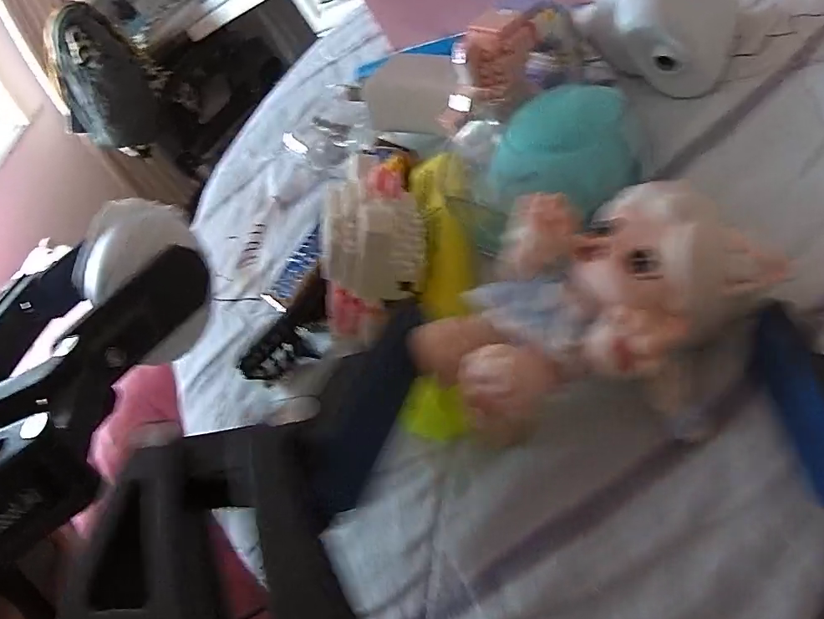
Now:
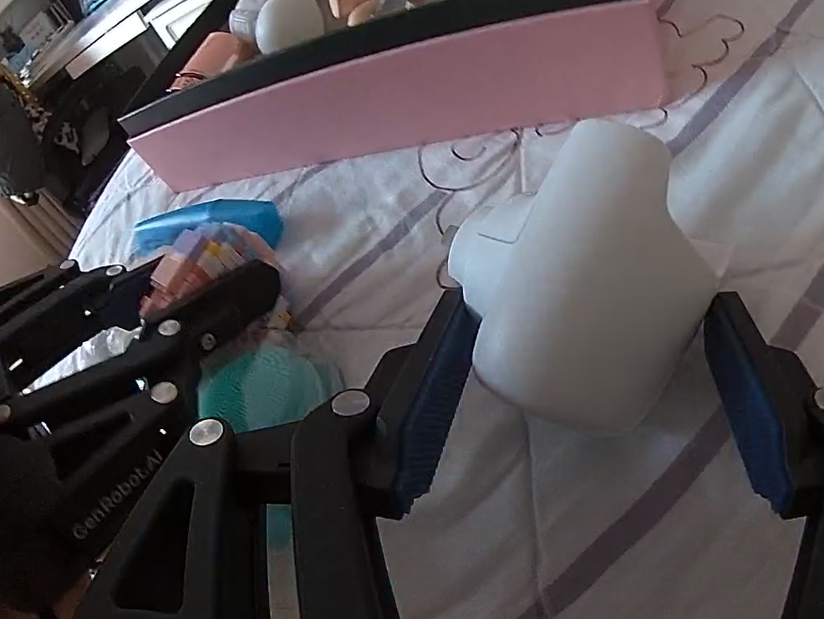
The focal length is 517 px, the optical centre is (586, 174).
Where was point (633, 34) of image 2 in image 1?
out of view
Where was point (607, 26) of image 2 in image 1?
out of view
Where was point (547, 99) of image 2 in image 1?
out of view
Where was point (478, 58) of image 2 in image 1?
out of view
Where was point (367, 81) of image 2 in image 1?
out of view
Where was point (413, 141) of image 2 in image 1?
out of view
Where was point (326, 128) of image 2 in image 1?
out of view
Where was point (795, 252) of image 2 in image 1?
out of view
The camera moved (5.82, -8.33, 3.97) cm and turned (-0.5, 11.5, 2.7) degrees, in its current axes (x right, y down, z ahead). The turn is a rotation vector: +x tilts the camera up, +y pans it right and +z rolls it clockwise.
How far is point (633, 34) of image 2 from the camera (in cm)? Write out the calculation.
Match in image 1: out of view, so can't triangulate
Depth by eye ~ 16.5 cm
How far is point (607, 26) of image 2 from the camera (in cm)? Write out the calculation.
Match in image 1: out of view, so can't triangulate
Depth by eye ~ 16.3 cm
